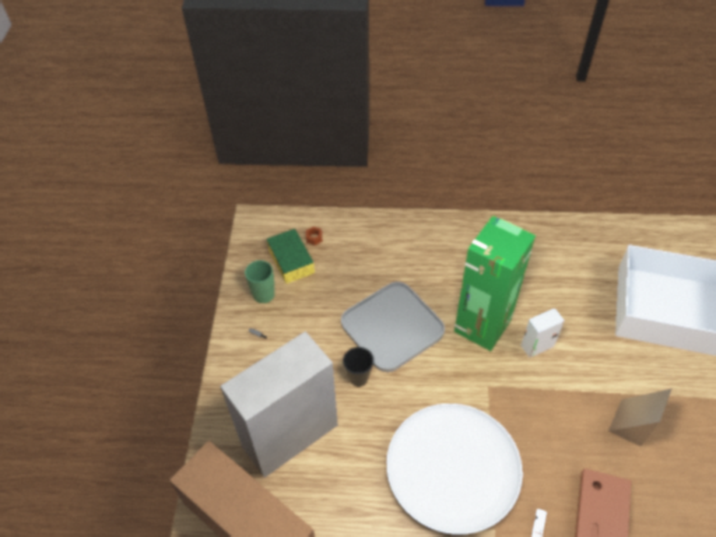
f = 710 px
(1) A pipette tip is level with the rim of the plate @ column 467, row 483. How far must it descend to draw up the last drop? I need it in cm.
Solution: 1.5 cm.
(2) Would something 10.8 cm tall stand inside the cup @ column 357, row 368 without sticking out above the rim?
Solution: No.
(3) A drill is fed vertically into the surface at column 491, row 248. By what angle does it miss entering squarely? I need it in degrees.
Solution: 0°.
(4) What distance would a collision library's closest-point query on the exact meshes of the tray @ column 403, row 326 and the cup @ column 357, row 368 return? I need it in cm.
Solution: 1.7 cm.
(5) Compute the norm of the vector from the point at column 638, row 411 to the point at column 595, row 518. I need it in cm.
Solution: 18.2 cm.
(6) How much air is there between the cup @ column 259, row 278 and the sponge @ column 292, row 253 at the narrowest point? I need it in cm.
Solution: 2.1 cm.
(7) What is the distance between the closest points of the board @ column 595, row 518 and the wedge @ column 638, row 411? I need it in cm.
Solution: 6.9 cm.
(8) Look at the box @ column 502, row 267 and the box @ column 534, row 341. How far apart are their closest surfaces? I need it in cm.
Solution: 3.7 cm.
